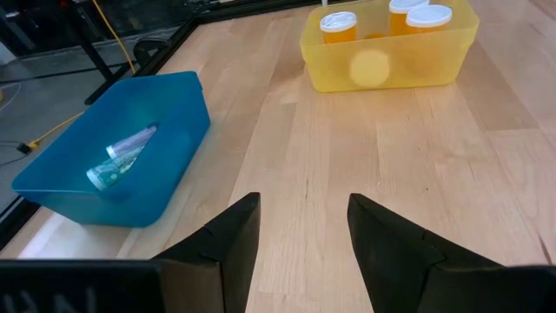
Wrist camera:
### In the direction the fingers point, how far is the blue bin at [159, 99] ahead of the jaws?
Options: 287mm | 1102mm | 449mm | 704mm
287mm

### What side-to-side motion aligns the claw with the white cap at [427, 16]?
Options: right by 156mm | left by 156mm
right by 156mm

### Say whether the yellow bin at [415, 60] is left of the gripper.
Options: Yes | No
No

### 360mm forward along the gripper axis — would that still leave it short of the yellow bin at [415, 60]?
Options: No | Yes
No

### In the wrist camera image, what side-to-side and up-down translation aligns the tool tip with the blue bin at [159, 99]?
Options: left by 175mm, up by 2mm | right by 175mm, up by 2mm
left by 175mm, up by 2mm

